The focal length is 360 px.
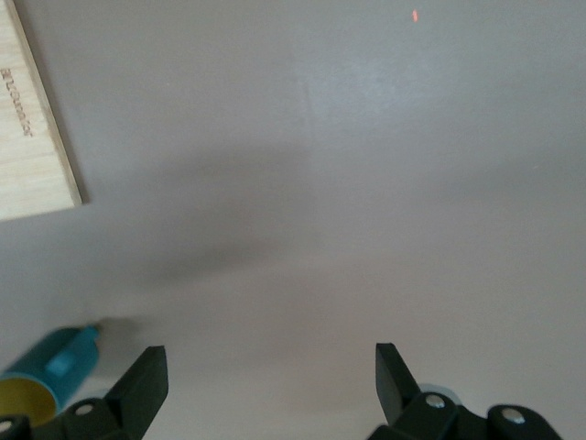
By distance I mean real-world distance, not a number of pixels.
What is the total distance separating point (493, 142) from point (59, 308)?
580mm

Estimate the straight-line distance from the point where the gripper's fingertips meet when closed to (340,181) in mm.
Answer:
289

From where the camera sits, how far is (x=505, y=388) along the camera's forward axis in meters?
0.508

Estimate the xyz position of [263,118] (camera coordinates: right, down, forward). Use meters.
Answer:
(-0.036, -0.117, 0.404)

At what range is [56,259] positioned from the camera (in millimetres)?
439

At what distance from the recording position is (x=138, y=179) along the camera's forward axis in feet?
1.368

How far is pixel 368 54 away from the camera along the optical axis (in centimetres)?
39.0

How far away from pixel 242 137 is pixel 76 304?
0.306 meters

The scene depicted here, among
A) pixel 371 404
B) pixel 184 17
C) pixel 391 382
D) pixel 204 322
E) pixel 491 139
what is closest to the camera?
pixel 391 382

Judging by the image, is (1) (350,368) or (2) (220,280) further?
(1) (350,368)

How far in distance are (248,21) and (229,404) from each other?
1.610 feet

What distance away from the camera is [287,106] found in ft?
1.318

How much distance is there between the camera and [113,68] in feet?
1.265

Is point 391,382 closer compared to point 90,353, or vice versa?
point 391,382

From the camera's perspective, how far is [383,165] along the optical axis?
16.60 inches

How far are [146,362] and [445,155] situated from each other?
394 mm

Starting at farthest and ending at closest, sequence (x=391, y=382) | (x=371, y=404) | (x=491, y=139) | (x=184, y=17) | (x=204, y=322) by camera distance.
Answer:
(x=371, y=404) > (x=204, y=322) > (x=491, y=139) > (x=184, y=17) > (x=391, y=382)

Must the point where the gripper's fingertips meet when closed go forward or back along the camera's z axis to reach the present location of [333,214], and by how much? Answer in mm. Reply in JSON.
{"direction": "forward", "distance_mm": 271}

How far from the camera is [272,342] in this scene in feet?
1.565

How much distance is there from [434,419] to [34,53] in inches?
19.21

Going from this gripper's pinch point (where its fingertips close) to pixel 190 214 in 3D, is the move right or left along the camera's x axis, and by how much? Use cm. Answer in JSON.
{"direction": "left", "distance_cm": 11.6}

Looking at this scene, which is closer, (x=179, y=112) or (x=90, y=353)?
(x=179, y=112)

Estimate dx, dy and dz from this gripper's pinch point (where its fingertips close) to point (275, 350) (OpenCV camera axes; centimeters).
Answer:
(-1.6, 11.6, 31.7)

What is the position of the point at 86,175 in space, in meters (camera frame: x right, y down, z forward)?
(-0.245, -0.054, 0.414)

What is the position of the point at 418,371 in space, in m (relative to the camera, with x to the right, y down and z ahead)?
(0.174, 0.211, 0.495)

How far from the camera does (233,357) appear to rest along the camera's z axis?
481 millimetres

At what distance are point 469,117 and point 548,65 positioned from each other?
0.103 m
